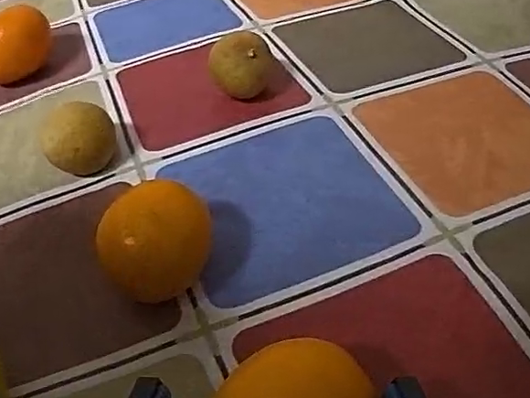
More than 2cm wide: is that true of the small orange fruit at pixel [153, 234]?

yes

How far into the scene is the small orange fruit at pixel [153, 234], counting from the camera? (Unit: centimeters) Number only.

14.4

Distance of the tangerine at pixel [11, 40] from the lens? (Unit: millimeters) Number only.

229

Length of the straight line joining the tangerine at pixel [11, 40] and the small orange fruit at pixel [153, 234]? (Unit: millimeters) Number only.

154

